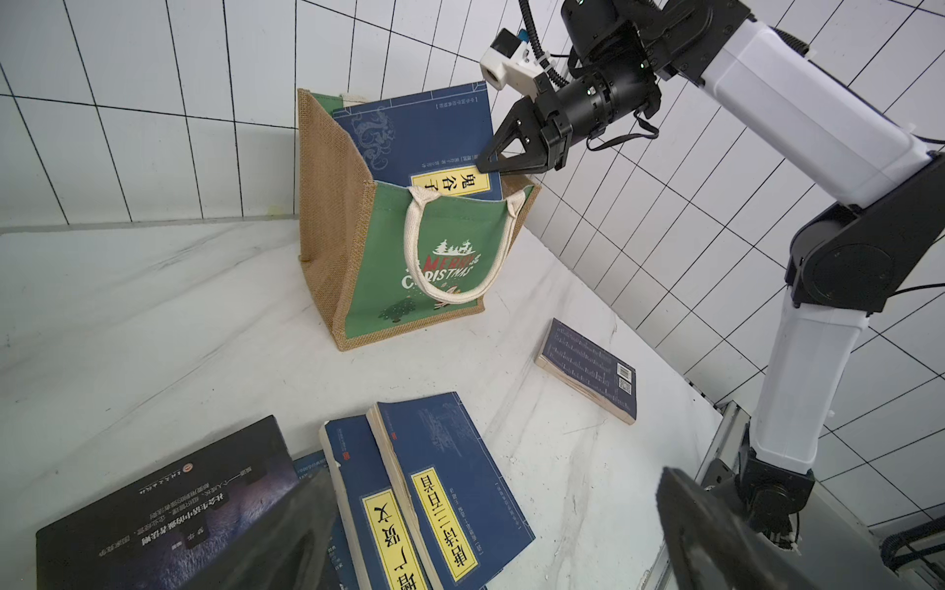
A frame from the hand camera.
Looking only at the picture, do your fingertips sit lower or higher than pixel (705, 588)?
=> In the picture, the fingertips appear higher than pixel (705, 588).
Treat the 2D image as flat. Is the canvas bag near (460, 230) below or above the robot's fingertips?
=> In the 2D image, the canvas bag near (460, 230) is above the robot's fingertips.
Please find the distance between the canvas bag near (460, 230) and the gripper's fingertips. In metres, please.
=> About 0.328 m straight-line.
